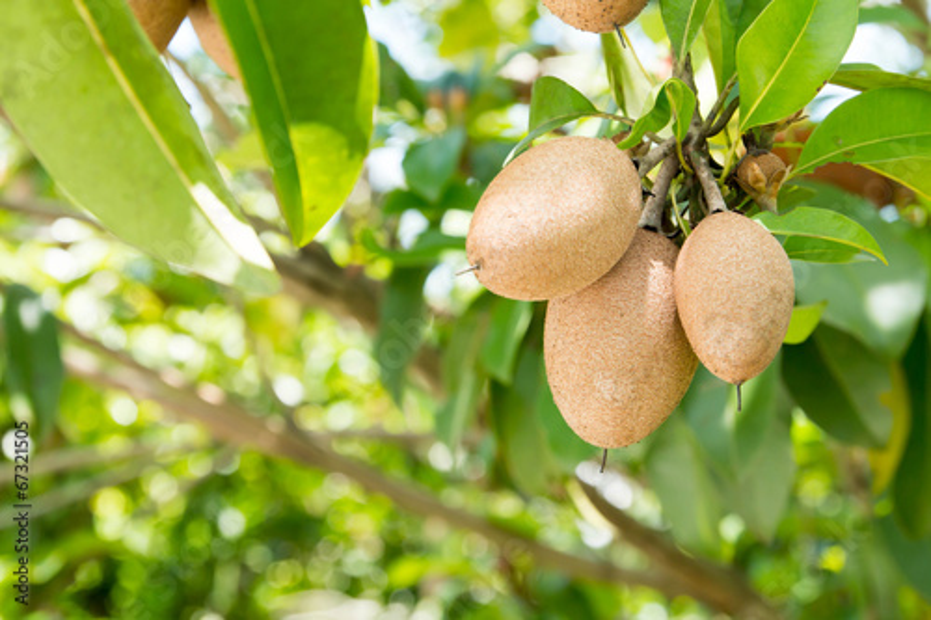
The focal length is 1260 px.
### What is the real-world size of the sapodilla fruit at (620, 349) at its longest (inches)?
3.0 inches.

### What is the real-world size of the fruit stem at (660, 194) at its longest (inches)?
1.2 inches.

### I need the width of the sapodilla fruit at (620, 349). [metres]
0.054 metres.

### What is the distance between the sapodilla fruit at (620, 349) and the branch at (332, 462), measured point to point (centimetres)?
50.4 centimetres.

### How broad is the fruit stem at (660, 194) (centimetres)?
0.5 centimetres.

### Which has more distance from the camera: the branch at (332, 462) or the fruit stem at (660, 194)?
The branch.

